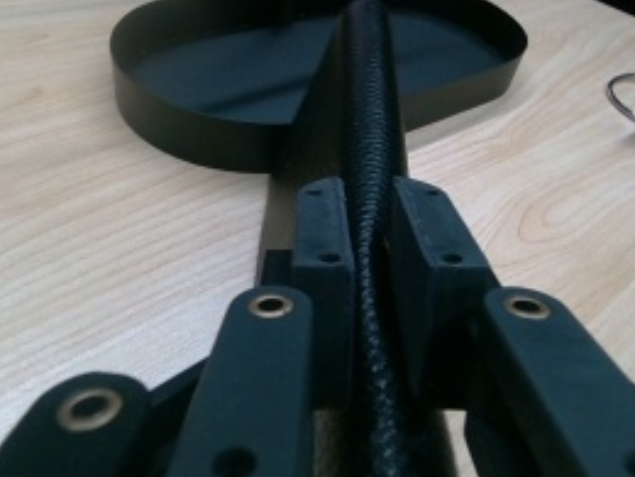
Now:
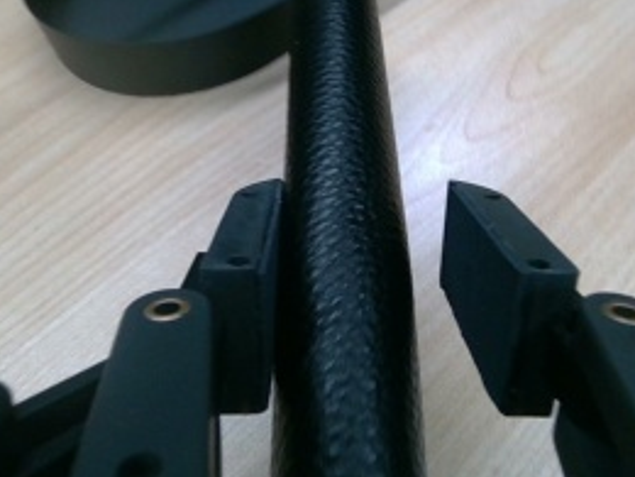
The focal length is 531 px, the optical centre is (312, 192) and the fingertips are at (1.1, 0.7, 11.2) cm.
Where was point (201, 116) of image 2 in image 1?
[251, 194]
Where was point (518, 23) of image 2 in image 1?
[526, 181]
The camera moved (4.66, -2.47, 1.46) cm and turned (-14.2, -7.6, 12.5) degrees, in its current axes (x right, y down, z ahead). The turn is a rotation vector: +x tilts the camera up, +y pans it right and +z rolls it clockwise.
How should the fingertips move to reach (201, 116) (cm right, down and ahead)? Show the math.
In image 1: (251, 194)
Lens distortion: small
Without the rotation = (251, 194) rotated by (14.2, 7.6, -12.5) degrees = (308, 67)
Shift in x = 308 - 201 = 107 px
Pixels from centre = 308 - 312 = -4 px
Depth = (focal length * move right - pixels from centre * move ahead) / shift = (531 * 4.66 - (-4) * 1.46) / 107 = (2474.46 - (-5.84)) / 107 = 2480.3 / 107 = 23.2 cm
Right of the camera = (x - centre x) * depth / focal length = (201 - 312) * 23.2 / 531 = -4.8 cm
Down from the camera = (y - centre y) * depth / focal length = (116 - 192) * 23.2 / 531 = -3.3 cm
Offset = (right, down, depth) - fingertips = (-4.8, -3.3, 23.2) - (1.1, 0.7, 11.2) = (-5.9, -4.0, 12.0) cm
Between the fingers? no
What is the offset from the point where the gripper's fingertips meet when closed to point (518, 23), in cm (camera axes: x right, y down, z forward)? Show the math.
In image 1: (526, 181)
Lens distortion: small
Without the rotation = (526, 181) rotated by (14.2, 7.6, -12.5) degrees = (602, -20)
Shift in x = 602 - 518 = 84 px
Pixels from centre = 602 - 312 = 290 px
Depth = (focal length * move right - pixels from centre * move ahead) / shift = (531 * 4.66 - 290 * 1.46) / 84 = (2474.46 - 423.4) / 84 = 2051.06 / 84 = 24.4 cm
Right of the camera = (x - centre x) * depth / focal length = (518 - 312) * 24.4 / 531 = 9.5 cm
Down from the camera = (y - centre y) * depth / focal length = (23 - 192) * 24.4 / 531 = -7.8 cm
Offset = (right, down, depth) - fingertips = (9.5, -7.8, 24.4) - (1.1, 0.7, 11.2) = (8.4, -8.5, 13.2) cm
Between the fingers? no
